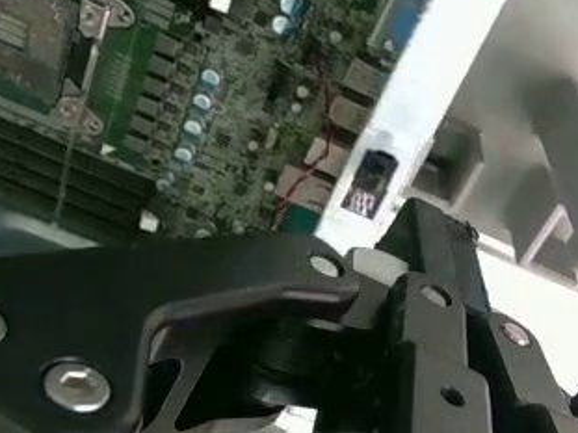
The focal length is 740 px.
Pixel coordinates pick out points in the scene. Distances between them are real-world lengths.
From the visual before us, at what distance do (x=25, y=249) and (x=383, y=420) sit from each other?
1.084 feet

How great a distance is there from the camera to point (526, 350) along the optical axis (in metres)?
0.116

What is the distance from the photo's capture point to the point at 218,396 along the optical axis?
0.354ft

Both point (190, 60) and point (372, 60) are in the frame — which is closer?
point (372, 60)

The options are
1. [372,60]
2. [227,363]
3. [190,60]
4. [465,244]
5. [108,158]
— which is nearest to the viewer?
[227,363]

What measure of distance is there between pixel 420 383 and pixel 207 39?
279mm

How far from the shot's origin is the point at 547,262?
1.146 ft

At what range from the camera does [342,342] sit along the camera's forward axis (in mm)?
109

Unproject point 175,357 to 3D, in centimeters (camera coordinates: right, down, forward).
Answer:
(-1.4, 1.8, 9.5)

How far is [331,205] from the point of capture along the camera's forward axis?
0.672 ft

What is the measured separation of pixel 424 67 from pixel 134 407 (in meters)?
0.131

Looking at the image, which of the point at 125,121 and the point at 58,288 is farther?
the point at 125,121

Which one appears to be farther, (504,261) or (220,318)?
(504,261)

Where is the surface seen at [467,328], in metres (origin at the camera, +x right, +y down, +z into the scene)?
(0.031, 0.019, 0.124)

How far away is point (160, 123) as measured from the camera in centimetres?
36.4

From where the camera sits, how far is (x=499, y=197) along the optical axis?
1.217 ft

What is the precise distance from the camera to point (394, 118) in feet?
0.622

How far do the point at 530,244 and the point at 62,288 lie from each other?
28.9 cm

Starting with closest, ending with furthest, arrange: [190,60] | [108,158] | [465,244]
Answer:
[465,244], [190,60], [108,158]

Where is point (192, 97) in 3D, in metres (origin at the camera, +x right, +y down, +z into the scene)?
(-0.044, -0.055, 0.357)

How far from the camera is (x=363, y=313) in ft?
0.375

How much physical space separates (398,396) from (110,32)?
297 mm

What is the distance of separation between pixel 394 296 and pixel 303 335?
0.019 metres
